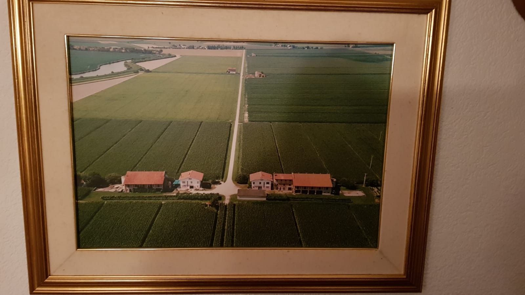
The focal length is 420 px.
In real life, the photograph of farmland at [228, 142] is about 45.0 cm long.
